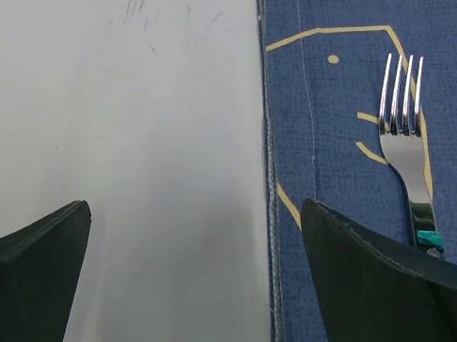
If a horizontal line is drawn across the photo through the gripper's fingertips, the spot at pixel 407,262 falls below it.
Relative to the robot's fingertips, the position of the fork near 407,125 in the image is higher.
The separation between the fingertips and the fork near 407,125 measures 6 inches.
